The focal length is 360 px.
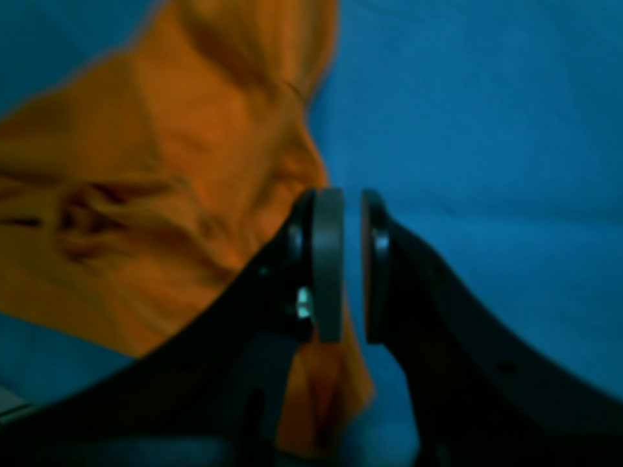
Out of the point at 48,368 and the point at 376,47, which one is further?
the point at 48,368

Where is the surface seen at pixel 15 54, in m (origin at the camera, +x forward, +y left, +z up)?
(0.299, 0.229, 0.140)

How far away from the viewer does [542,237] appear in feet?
0.419

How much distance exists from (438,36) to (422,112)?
0.033m

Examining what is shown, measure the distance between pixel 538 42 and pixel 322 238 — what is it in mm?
120

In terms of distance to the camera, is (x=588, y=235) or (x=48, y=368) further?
(x=48, y=368)

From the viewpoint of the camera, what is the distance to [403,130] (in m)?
0.153

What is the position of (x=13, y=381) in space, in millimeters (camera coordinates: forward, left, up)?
(293, 226, -113)

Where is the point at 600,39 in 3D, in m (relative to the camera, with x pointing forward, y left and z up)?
(0.120, -0.107, 0.072)

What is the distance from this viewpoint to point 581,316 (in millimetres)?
121

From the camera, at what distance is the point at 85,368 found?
0.252m

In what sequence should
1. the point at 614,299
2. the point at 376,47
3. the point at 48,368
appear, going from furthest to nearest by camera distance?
1. the point at 48,368
2. the point at 376,47
3. the point at 614,299

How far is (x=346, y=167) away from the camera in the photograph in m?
0.164

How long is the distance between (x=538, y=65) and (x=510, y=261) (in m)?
0.077

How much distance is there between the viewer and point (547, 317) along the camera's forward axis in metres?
0.126

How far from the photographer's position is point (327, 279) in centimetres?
9.2

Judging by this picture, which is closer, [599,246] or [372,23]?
[599,246]

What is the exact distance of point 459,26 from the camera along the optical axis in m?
0.143

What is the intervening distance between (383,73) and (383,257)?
0.351ft

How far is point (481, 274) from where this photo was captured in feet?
0.449

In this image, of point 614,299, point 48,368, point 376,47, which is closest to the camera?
point 614,299
